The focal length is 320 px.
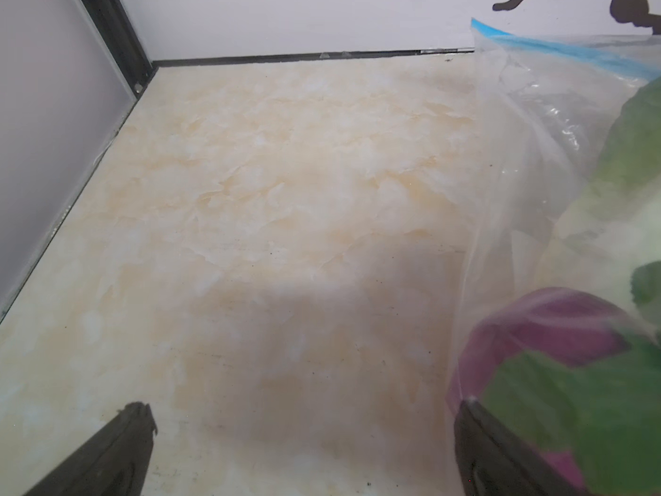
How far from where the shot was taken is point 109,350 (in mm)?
207

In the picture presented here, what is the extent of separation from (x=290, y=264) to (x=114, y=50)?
1.265 ft

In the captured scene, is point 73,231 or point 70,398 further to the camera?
point 73,231

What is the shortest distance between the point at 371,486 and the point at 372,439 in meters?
0.020

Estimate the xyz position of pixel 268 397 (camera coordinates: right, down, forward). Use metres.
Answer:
(-0.039, 0.085, 0.191)

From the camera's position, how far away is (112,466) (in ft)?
0.241

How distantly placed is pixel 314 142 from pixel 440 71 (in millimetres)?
165

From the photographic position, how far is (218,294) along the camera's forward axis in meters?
0.226

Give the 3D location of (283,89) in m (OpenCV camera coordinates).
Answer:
(-0.055, -0.168, 0.352)

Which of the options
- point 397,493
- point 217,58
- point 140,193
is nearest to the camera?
point 397,493

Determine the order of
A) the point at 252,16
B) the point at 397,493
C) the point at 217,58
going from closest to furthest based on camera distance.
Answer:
1. the point at 397,493
2. the point at 252,16
3. the point at 217,58

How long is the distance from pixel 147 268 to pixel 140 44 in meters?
0.338

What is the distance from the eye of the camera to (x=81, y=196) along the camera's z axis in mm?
281

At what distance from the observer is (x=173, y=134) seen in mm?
321

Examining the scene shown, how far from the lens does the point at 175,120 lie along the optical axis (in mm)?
334

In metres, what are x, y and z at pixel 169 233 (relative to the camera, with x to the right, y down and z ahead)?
(-0.138, -0.012, 0.255)

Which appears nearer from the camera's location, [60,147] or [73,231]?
[73,231]

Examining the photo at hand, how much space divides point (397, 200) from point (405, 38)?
247 millimetres

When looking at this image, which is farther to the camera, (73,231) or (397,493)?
(73,231)

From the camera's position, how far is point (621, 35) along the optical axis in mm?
388

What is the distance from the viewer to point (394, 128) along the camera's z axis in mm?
310

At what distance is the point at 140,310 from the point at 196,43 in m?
0.355

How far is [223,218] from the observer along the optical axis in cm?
26.2
